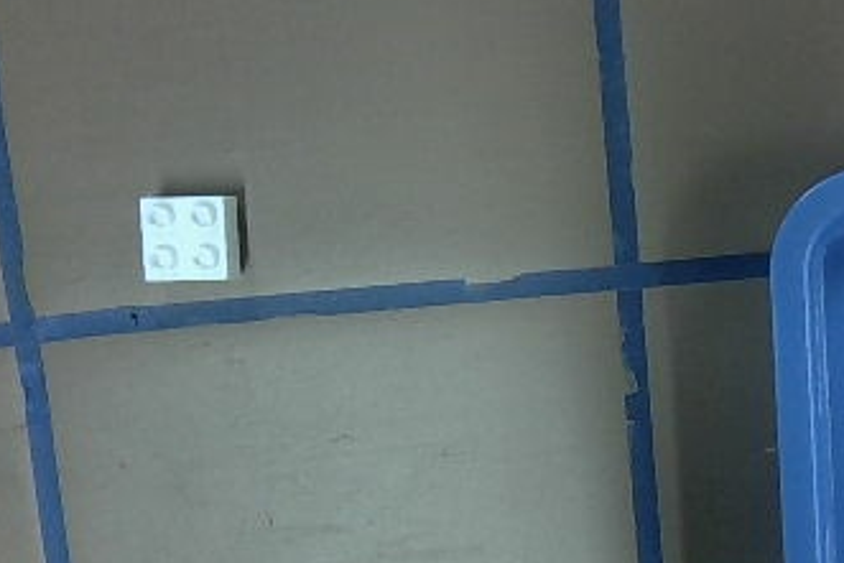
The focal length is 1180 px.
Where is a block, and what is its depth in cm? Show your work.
Pixel: (192, 233)
Endpoints: (144, 239), (238, 239)
Apparent span = 238 − 144 = 94 px
True span ≈ 3.5 cm
Distance = focal length × true span ÷ apparent span = 1180 × 3.5 ÷ 94 = 43.9 cm
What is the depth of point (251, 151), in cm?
46.1
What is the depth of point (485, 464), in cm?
47.5
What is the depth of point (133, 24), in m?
0.46
